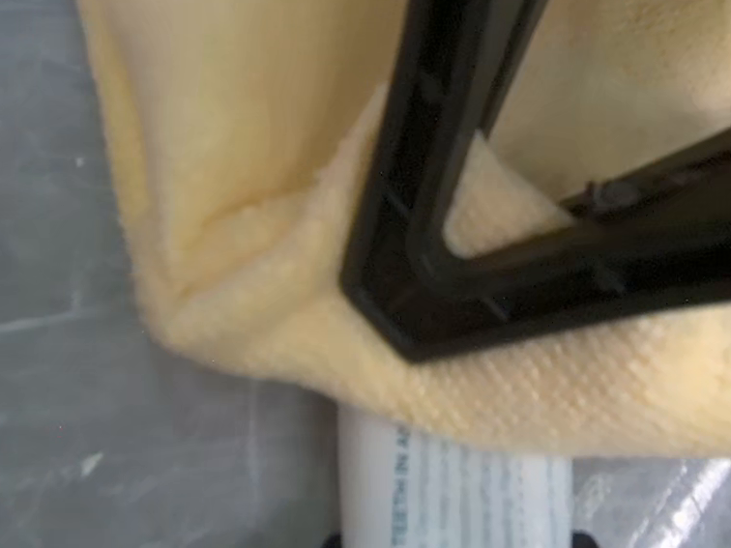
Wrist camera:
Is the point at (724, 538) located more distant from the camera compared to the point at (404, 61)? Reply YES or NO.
YES
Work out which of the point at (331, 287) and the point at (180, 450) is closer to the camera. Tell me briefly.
Looks like the point at (331, 287).
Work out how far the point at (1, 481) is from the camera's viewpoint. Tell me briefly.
The point at (1, 481) sits about 4.1 in away.
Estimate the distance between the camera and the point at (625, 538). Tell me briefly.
I'd estimate 4.3 in.
